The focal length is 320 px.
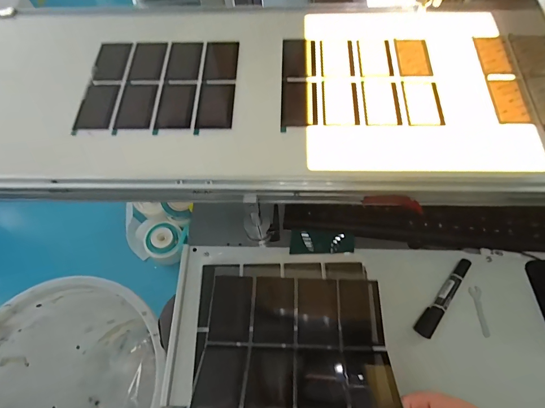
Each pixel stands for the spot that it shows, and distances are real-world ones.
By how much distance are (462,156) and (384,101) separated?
0.129 meters

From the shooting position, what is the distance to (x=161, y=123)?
449 millimetres

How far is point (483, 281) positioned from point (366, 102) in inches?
12.92

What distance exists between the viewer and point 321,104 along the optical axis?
456 mm

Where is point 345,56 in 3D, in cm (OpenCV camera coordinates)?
(11.2, -22.5, 49.9)

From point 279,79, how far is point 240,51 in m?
0.084

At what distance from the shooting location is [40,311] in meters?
0.773

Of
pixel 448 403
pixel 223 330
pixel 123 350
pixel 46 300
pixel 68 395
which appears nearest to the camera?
pixel 448 403

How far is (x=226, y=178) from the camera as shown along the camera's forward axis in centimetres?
41.3

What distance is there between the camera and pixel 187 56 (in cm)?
51.2

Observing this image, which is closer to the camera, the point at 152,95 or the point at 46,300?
the point at 152,95

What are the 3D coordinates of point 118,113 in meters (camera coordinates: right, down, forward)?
(-0.219, -0.128, 0.464)

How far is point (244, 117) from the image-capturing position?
0.454 m

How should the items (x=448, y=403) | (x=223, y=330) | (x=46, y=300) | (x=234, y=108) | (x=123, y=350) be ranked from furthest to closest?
1. (x=123, y=350)
2. (x=46, y=300)
3. (x=234, y=108)
4. (x=223, y=330)
5. (x=448, y=403)

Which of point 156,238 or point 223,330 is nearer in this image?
point 223,330

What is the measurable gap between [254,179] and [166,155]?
0.128 metres

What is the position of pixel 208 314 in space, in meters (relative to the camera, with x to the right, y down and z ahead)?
(-0.085, 0.146, 0.411)

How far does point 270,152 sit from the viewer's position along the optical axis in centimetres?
42.7

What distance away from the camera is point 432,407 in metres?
0.301

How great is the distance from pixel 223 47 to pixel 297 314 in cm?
42.2

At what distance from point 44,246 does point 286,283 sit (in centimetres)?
223.2

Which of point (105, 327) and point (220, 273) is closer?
point (220, 273)

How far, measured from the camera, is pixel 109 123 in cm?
45.5
